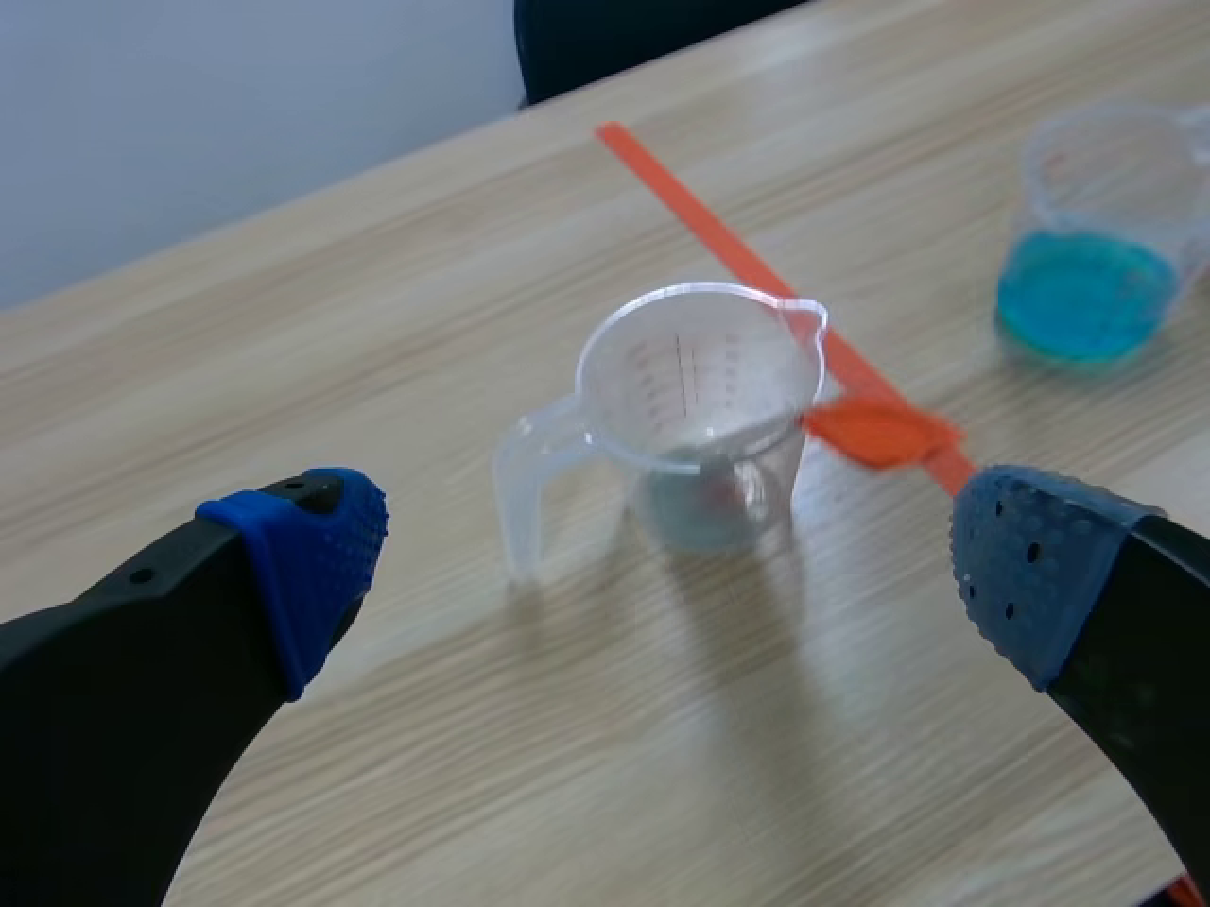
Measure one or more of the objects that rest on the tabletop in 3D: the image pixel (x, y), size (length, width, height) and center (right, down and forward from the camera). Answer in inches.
1. clear plastic measuring cup: [698, 393]; [5.1, 3.5, 3.4]; [0.9, -0.2, 12.5] in

